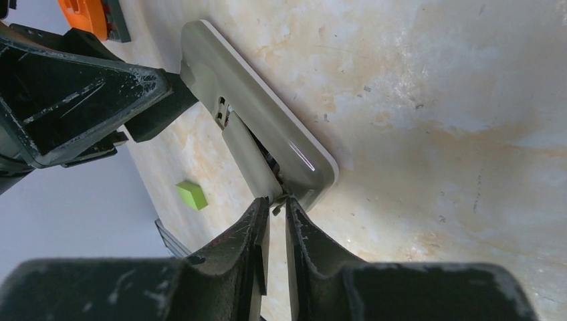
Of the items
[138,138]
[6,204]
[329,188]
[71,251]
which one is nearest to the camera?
[329,188]

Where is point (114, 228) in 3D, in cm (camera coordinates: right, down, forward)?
(-37.2, 14.5, 62.9)

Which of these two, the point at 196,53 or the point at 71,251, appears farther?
the point at 71,251

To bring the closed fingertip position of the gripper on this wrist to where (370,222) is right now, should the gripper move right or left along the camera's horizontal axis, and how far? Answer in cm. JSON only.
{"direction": "right", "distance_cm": 4.9}

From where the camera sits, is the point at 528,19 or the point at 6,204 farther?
the point at 6,204

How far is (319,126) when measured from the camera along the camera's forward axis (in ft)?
0.48

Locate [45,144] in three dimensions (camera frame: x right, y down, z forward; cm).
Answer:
(-13.4, -1.0, 16.1)

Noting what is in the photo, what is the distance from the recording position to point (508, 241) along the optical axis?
0.10 metres

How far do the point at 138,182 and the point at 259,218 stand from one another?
62.6cm

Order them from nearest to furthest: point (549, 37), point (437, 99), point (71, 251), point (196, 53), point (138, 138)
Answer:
point (549, 37) < point (437, 99) < point (196, 53) < point (138, 138) < point (71, 251)

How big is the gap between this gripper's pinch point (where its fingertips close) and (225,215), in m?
0.17

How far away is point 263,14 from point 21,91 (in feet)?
0.47

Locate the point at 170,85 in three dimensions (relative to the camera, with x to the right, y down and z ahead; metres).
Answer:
(-0.064, -0.043, 0.162)

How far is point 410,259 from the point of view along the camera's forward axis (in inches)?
5.44

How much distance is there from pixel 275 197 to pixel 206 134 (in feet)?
0.42

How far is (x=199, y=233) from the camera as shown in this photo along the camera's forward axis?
42.4 centimetres

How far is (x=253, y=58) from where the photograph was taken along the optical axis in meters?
0.16

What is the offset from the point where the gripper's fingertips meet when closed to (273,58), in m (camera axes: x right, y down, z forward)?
(-0.002, -0.075, 0.003)

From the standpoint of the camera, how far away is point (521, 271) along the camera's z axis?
0.10m

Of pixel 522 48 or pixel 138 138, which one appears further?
pixel 138 138

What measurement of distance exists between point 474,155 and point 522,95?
0.02 m

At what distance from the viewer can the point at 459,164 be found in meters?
0.10

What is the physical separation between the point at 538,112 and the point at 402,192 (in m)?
0.06

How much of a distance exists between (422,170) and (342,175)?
0.04m

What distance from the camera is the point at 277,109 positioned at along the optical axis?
0.15 meters

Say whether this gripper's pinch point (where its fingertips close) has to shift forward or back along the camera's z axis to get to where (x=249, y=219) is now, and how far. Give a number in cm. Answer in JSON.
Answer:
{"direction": "back", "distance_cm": 4.1}

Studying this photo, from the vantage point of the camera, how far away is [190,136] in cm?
28.9
